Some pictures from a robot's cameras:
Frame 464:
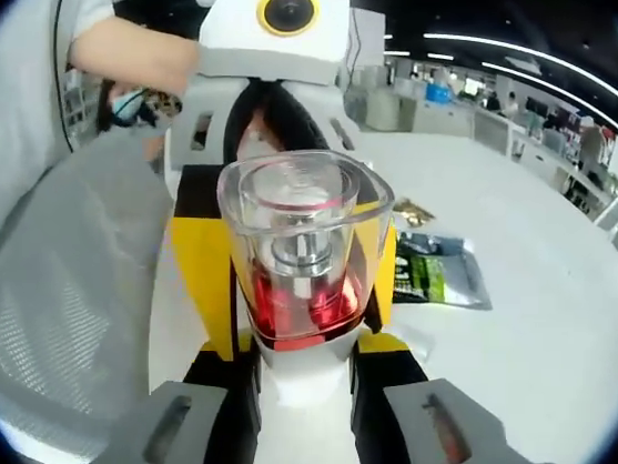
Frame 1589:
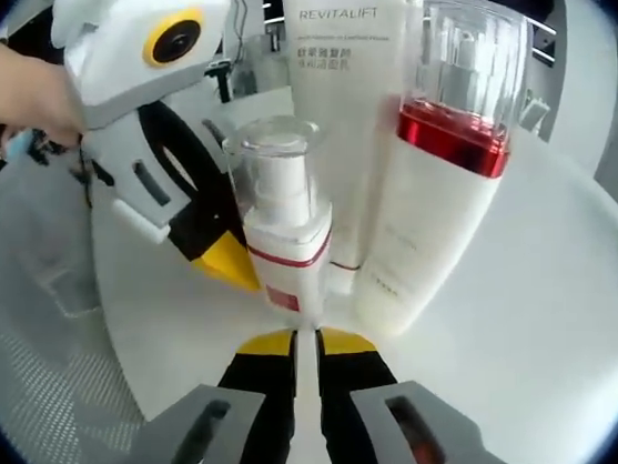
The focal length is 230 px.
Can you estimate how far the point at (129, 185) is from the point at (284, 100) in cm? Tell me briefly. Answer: They're about 57.9 cm apart.
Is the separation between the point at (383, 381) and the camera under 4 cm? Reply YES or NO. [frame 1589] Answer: NO
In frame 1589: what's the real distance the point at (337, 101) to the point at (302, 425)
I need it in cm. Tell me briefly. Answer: Around 15.9 cm, point to point.
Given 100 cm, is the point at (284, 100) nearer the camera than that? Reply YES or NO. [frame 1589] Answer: YES
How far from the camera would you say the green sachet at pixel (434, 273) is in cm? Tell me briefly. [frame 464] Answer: Looks like 24.2 cm.
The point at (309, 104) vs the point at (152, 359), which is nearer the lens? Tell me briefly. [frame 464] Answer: The point at (309, 104) is in front.
